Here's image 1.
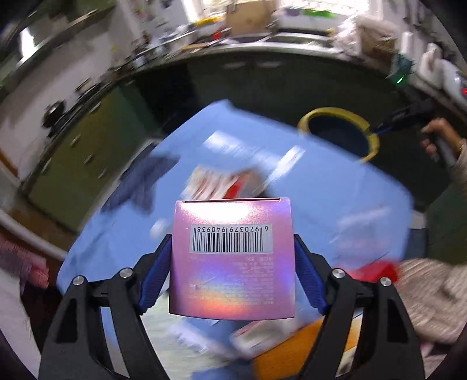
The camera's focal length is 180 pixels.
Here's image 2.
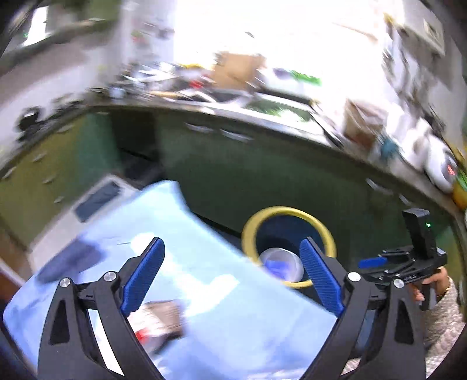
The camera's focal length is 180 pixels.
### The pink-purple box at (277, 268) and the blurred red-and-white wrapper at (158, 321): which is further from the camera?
Of the pink-purple box at (277, 268) and the blurred red-and-white wrapper at (158, 321), the more remote from the camera is the pink-purple box.

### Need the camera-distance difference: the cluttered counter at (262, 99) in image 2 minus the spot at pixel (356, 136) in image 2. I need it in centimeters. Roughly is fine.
The depth offset of the cluttered counter at (262, 99) in image 2 relative to the spot at pixel (356, 136) in image 2 is 38 centimetres.

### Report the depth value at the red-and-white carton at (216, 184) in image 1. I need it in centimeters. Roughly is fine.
The red-and-white carton at (216, 184) in image 1 is at a depth of 24 centimetres.

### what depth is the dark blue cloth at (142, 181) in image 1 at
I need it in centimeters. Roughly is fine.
The range from the camera to the dark blue cloth at (142, 181) in image 1 is 36 centimetres.

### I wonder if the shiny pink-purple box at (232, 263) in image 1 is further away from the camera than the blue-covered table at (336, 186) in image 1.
no

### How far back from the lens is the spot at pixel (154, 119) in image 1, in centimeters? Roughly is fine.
The camera is separated from the spot at pixel (154, 119) in image 1 by 144 centimetres.

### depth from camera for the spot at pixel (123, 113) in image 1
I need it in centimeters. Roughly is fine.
Along the camera's viewing axis, the spot at pixel (123, 113) in image 1 is 134 centimetres out.

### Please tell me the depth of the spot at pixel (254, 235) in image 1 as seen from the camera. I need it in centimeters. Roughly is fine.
Looking through the camera, the spot at pixel (254, 235) in image 1 is about 9 centimetres away.

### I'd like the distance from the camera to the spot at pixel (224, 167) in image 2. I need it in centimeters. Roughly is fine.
The scene depth at the spot at pixel (224, 167) in image 2 is 84 centimetres.

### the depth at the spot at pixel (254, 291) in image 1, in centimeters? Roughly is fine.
Relative to the camera, the spot at pixel (254, 291) in image 1 sits at a depth of 8 centimetres.

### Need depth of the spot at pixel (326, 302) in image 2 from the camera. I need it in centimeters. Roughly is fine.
Seen from the camera, the spot at pixel (326, 302) in image 2 lies at a depth of 7 centimetres.

